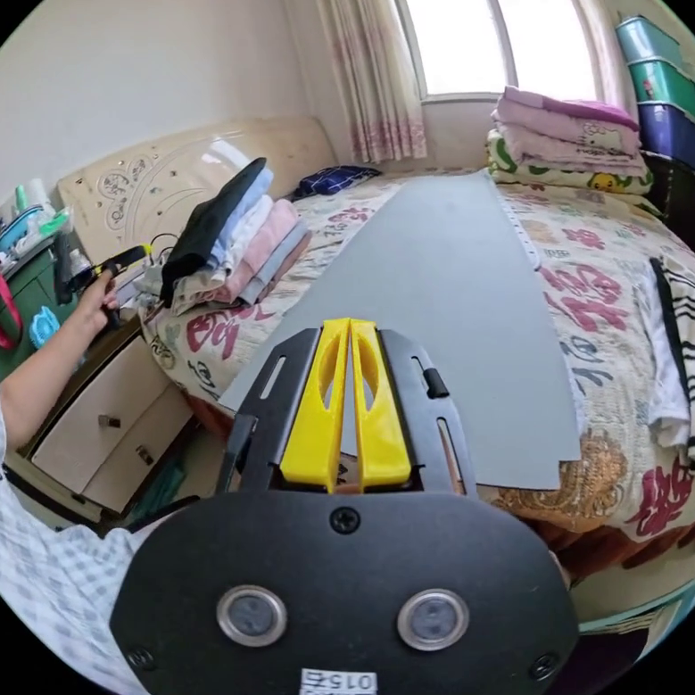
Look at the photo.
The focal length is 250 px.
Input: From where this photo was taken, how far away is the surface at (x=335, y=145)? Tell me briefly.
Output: Its depth is about 1863mm.
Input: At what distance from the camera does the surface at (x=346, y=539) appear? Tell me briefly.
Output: The depth is 44mm.
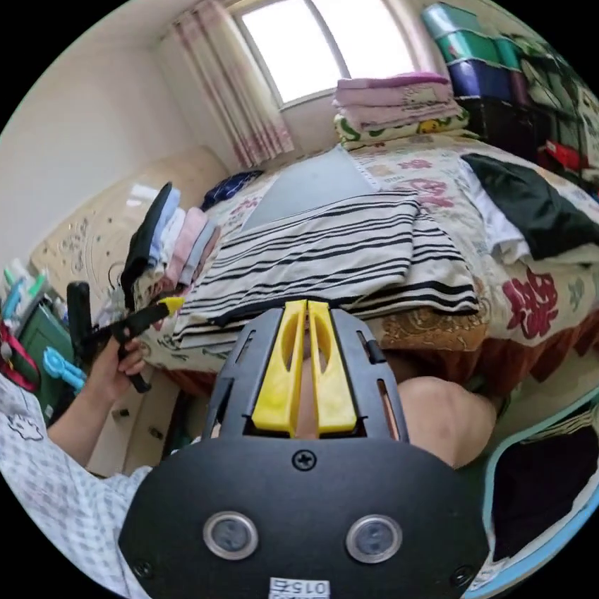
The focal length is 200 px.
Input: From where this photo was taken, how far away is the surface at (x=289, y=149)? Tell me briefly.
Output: Its depth is about 1701mm.
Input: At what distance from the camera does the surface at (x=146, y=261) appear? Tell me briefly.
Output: The depth is 449mm.
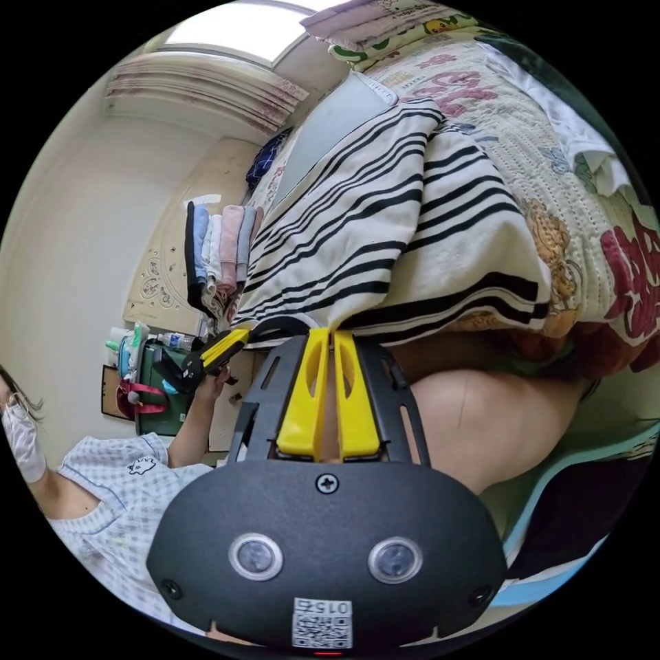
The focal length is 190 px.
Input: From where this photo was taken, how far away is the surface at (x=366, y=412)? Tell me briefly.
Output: Its depth is about 70mm.
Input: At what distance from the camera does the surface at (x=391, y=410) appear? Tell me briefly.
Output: The depth is 70mm.
